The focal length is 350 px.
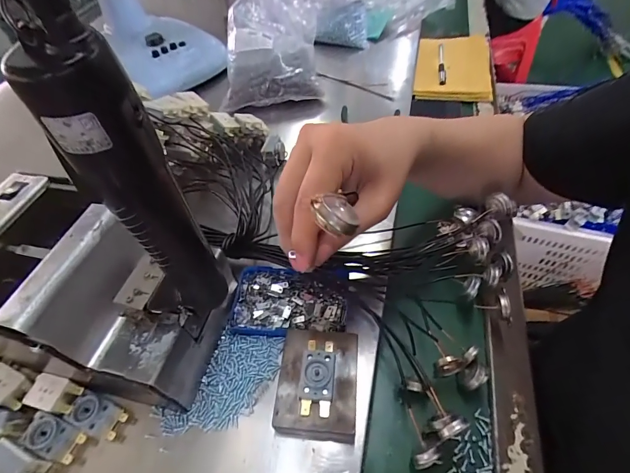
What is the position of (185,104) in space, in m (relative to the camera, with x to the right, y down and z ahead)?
(-0.165, -0.167, 0.445)

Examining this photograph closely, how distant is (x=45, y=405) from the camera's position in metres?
0.297

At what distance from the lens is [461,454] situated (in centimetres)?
28.9

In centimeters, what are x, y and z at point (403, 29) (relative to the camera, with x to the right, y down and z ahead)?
(18.9, -44.5, 75.3)

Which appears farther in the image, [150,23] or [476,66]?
[476,66]

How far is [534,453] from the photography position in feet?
0.935

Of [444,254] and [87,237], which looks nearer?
[87,237]

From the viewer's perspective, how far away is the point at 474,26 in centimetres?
78.3

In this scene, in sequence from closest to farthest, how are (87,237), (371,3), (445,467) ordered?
(87,237)
(445,467)
(371,3)

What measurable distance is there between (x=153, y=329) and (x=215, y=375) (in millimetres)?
82

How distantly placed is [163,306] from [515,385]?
12.33 inches

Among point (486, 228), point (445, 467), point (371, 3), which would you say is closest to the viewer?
point (445, 467)

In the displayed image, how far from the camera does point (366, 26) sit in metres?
0.725

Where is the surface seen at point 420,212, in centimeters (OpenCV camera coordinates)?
(13.7, -3.1, 45.6)

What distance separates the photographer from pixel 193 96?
0.463 m

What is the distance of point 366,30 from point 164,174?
2.276 feet

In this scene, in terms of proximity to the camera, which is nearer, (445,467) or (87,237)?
(87,237)

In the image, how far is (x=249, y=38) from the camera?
0.599 metres

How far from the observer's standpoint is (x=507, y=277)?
1.145ft

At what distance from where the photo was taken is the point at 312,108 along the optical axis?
0.598m

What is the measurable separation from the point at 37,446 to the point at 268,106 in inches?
20.31

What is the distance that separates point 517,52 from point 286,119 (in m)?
1.447

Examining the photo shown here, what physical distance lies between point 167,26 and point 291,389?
751 mm
